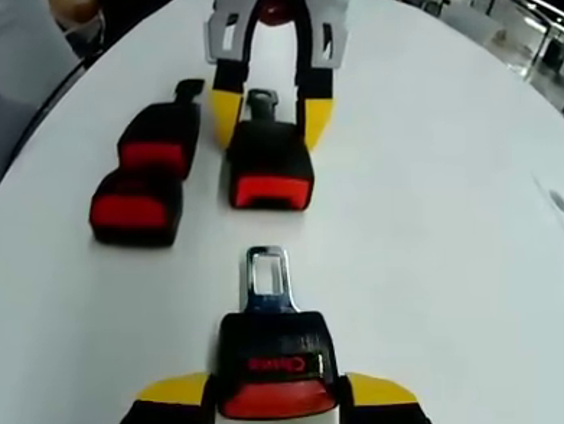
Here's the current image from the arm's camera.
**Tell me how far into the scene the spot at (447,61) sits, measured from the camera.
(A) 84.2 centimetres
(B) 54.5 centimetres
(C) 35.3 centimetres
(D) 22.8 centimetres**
(B) 54.5 centimetres

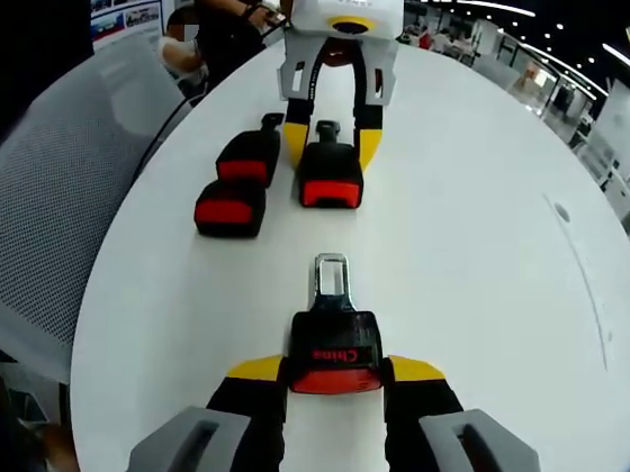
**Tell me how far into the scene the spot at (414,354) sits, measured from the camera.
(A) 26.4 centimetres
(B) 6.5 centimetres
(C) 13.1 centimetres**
(C) 13.1 centimetres

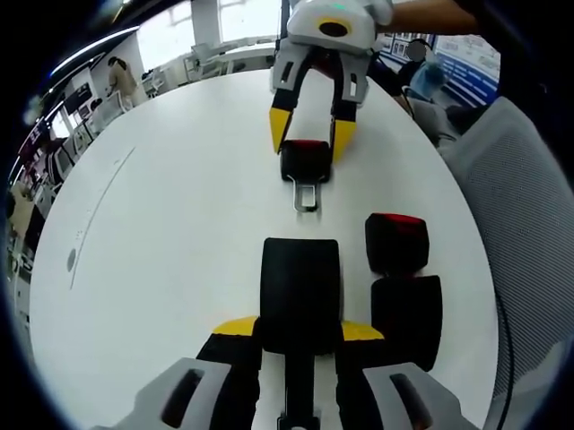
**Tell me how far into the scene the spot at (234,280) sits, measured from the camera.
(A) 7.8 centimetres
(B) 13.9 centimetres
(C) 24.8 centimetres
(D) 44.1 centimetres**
(B) 13.9 centimetres

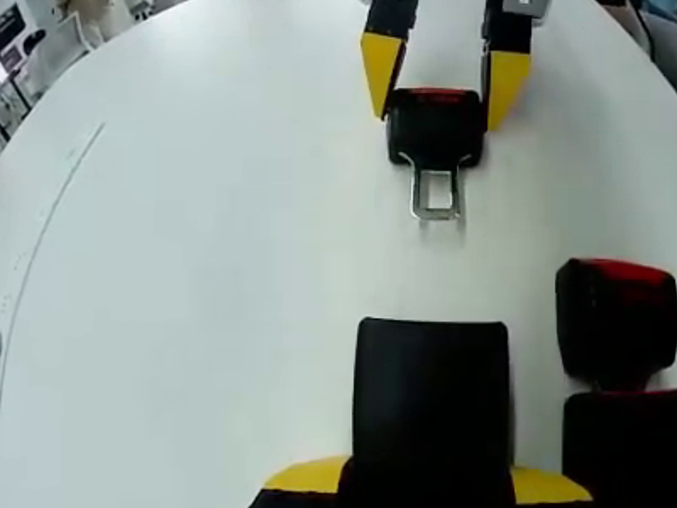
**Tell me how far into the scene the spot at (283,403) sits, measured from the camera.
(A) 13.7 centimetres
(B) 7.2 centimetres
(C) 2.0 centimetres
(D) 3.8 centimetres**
(A) 13.7 centimetres

